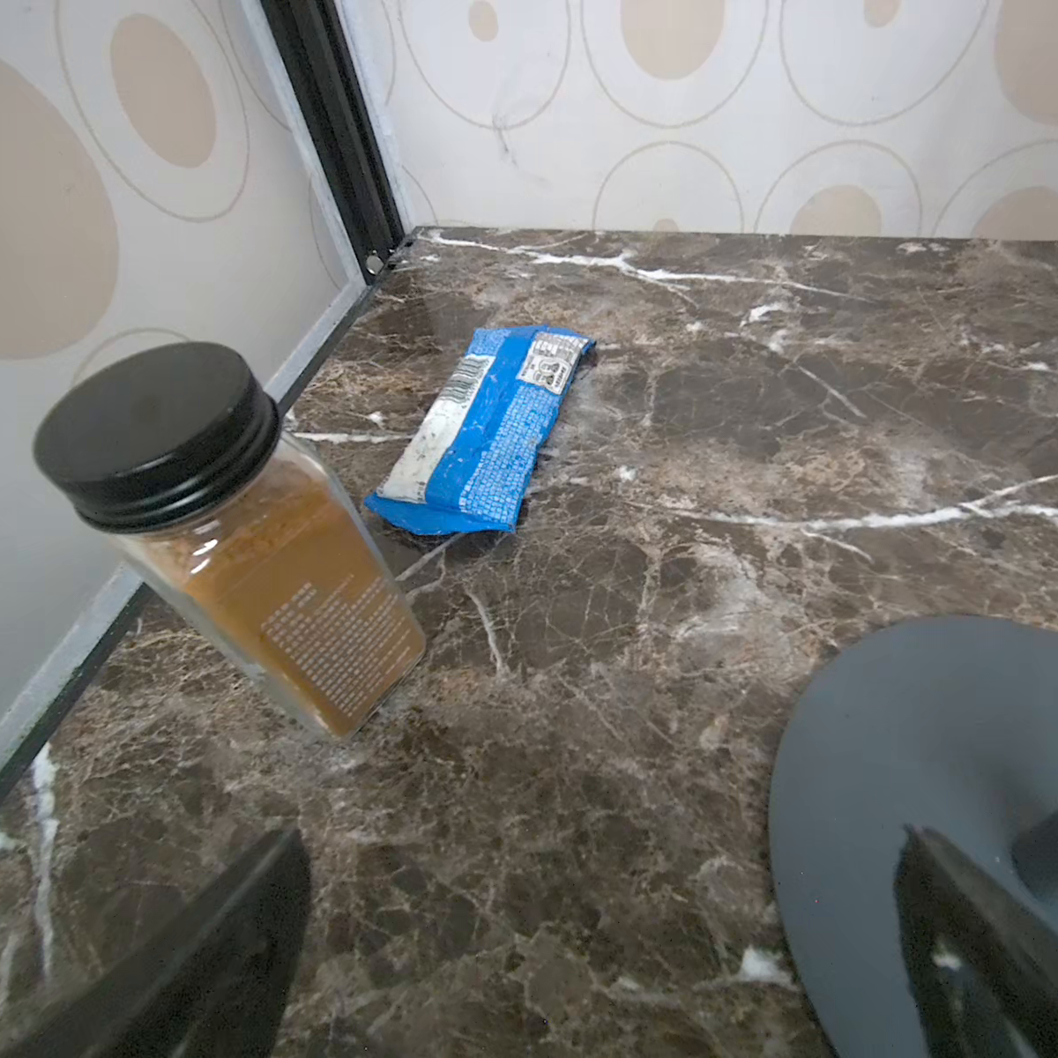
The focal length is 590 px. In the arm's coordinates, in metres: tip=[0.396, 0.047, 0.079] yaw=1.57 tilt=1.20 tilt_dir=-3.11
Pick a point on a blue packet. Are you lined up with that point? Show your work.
Blue packet: at (453, 487)
Where the gripper would land if lowered vertically: (622, 944)
Gap right in the image ≈ -0.062 m
Gap up in the image ≈ 0.140 m
Image right, in the arm's axes = (cos(yaw), sin(yaw)) = (cos(1.57), sin(1.57)) = (0.001, 1.000)
Image up, in the arm's axes = (-sin(yaw), cos(yaw)) = (-1.000, 0.001)
Move = gap right × image right + gap up × image up = -0.062 × (0.001, 1.000) + 0.140 × (-1.000, 0.001) = (-0.140, -0.062) m
New position = tip + move = (0.396, 0.047) + (-0.140, -0.062) = (0.256, -0.015) m
Distance to move = √((-0.140)² + (-0.062)²) = 0.153 m
Lined up (within 0.02 m)? 0.153 ≥ 0.02, so no
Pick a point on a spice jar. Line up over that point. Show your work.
Spice jar: at (171, 457)
Where the gripper would land if lowered vertically: (622, 944)
Gap right in the image ≈ -0.080 m
Gap up in the image ≈ 0.058 m
Image right, in the arm's axes = (cos(yaw), sin(yaw)) = (cos(1.57), sin(1.57)) = (0.001, 1.000)
Image up, in the arm's axes = (-sin(yaw), cos(yaw)) = (-1.000, 0.001)
Move = gap right × image right + gap up × image up = -0.080 × (0.001, 1.000) + 0.058 × (-1.000, 0.001) = (-0.058, -0.080) m
New position = tip + move = (0.396, 0.047) + (-0.058, -0.080) = (0.338, -0.033) m
Distance to move = √((-0.058)² + (-0.080)²) = 0.099 m
Lined up before moving (within 0.02 m)? 0.099 ≥ 0.02, so no
